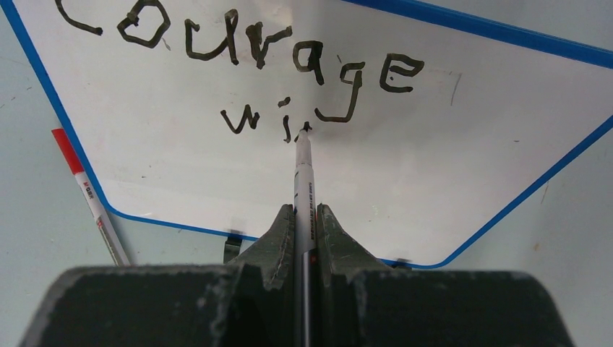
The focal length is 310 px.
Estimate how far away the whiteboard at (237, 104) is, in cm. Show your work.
Actual size: about 29.7 cm
Edge pixels: (37, 72), (570, 159)
Size in the image = sqrt((570 - 37)^2 + (159 - 72)^2) = 540 px
Distance from the camera = focal length * actual size / size in the image = 310 * 29.7 / 540 = 17.1 cm
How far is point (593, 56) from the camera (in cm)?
13.2
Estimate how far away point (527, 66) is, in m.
0.14
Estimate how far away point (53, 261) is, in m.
0.27
